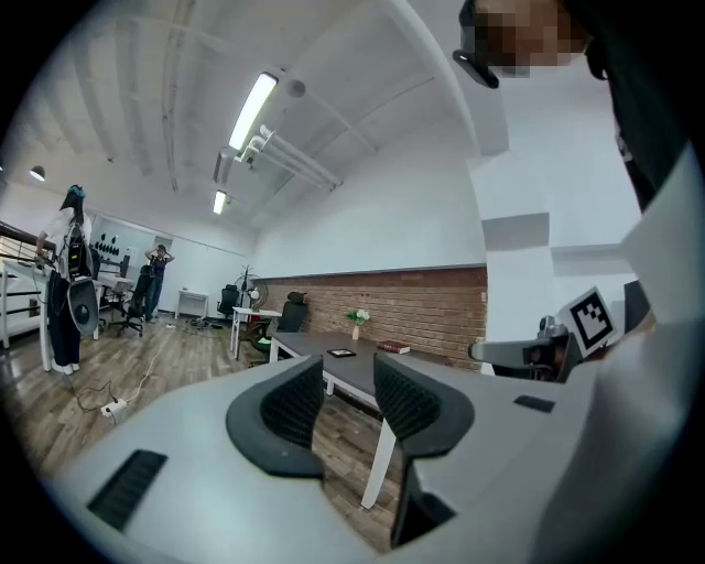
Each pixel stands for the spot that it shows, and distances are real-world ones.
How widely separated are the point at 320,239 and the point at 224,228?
409.7 cm

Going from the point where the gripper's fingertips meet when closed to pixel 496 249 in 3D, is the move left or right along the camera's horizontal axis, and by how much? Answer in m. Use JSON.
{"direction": "right", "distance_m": 0.908}

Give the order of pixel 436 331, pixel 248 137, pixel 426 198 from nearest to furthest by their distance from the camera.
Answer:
pixel 436 331 < pixel 426 198 < pixel 248 137

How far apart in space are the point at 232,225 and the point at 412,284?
5.56m

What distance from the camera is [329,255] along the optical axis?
2.12m

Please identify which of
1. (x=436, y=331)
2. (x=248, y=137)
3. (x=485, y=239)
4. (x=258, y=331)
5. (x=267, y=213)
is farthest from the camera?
(x=267, y=213)

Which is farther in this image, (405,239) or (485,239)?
(405,239)

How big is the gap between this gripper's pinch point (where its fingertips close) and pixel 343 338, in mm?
1536

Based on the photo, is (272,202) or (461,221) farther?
(272,202)

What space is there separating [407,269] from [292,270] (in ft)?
6.76

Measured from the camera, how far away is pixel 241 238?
471.7 cm

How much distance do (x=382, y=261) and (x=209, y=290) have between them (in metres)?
5.13

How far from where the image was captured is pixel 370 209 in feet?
5.81

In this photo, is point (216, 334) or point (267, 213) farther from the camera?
point (267, 213)

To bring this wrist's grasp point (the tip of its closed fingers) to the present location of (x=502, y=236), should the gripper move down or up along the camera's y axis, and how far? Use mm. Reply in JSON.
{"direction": "up", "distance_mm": 305}

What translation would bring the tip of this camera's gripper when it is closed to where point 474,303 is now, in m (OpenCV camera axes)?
(0.890, 0.131, 0.932)

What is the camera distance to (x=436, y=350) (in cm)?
115.2

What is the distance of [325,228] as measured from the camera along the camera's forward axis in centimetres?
233.2

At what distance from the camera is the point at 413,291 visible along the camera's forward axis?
140.0cm

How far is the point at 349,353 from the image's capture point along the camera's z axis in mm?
1057

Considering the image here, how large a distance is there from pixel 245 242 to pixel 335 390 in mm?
5079

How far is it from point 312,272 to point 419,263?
1.53 meters

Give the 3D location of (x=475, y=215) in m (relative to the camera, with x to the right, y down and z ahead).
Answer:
(0.912, -0.461, 1.009)

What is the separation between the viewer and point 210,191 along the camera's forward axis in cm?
323.0

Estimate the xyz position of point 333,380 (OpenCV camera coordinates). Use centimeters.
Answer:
(-8.6, 50.8, 74.5)

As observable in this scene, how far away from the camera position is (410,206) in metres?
1.42

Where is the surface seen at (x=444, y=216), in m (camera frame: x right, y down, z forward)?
(0.747, -0.494, 1.180)
